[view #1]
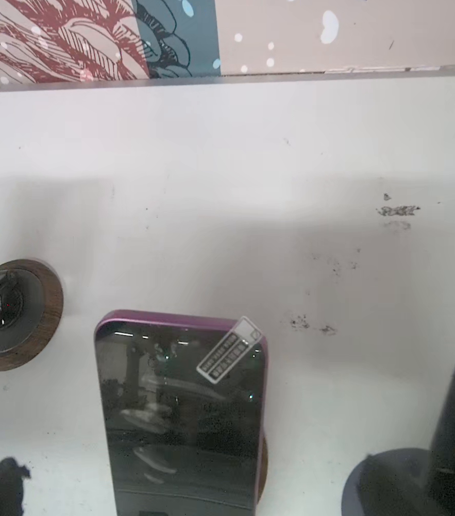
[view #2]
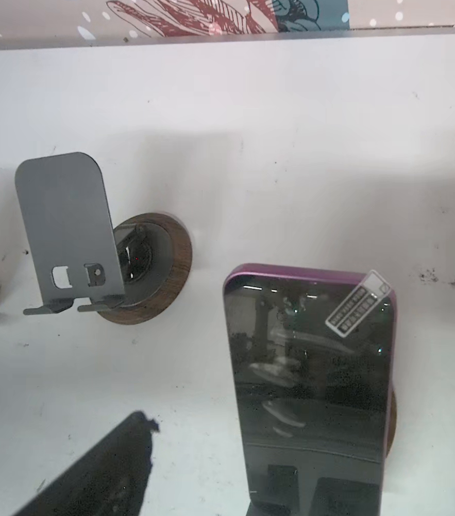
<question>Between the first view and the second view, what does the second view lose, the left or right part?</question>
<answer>Right.</answer>
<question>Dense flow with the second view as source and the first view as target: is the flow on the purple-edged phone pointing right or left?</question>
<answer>Left.</answer>
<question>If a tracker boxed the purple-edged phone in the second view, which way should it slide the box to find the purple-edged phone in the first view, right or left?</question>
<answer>Left.</answer>
